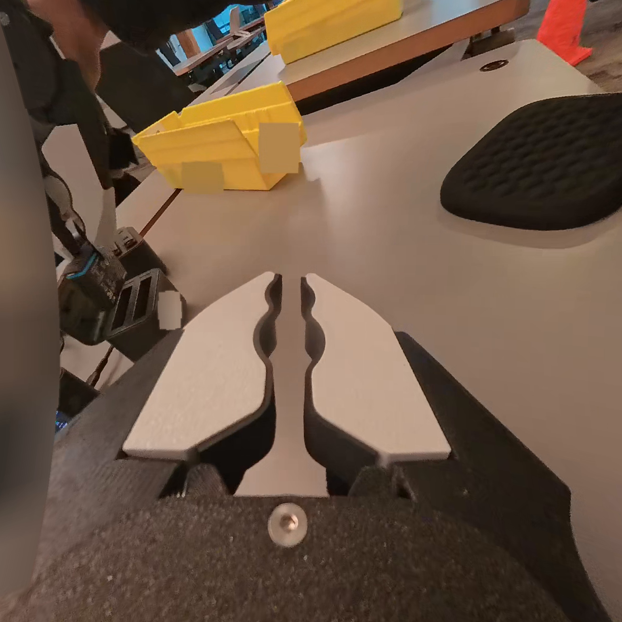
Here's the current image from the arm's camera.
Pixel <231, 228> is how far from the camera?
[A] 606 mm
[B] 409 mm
B
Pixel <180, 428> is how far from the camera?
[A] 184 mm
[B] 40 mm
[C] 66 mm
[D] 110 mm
C
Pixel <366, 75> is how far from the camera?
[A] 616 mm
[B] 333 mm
A
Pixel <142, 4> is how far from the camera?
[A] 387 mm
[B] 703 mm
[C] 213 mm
C
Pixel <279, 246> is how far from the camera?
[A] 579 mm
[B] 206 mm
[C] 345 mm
C
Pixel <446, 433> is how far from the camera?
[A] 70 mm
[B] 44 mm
A
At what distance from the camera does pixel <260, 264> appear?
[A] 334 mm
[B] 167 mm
A
